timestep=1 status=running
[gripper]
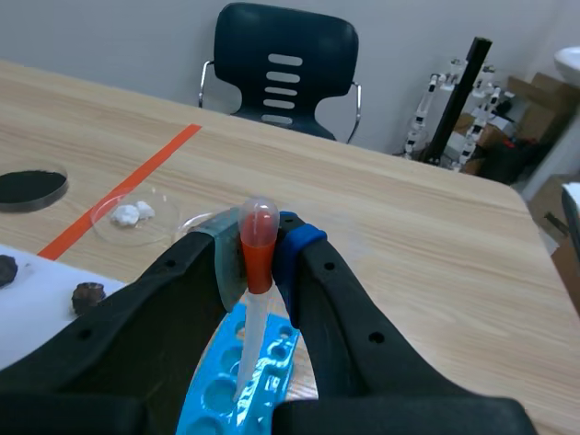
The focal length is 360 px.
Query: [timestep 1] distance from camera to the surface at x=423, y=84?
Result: That's 1.771 m.
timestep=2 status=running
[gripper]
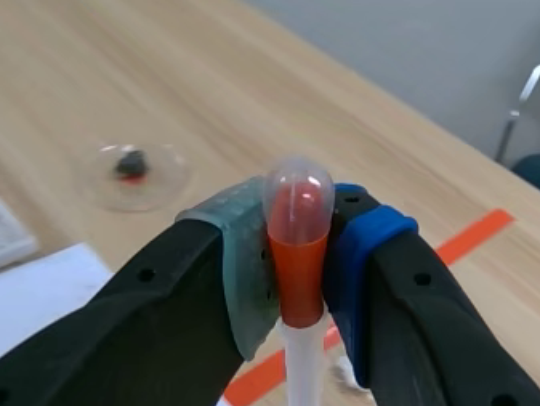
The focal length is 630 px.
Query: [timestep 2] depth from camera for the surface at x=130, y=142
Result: Close to 0.581 m.
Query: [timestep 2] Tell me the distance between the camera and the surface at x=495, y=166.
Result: I'd say 0.625 m.
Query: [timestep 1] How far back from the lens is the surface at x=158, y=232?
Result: 0.390 m or so.
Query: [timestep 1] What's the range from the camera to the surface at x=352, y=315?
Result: Close to 0.071 m.
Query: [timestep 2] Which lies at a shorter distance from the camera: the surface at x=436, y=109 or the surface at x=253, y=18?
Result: Closer: the surface at x=253, y=18
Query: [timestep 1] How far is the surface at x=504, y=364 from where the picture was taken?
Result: It's 0.328 m away.
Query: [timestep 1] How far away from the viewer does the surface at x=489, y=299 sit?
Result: Looks like 0.386 m.
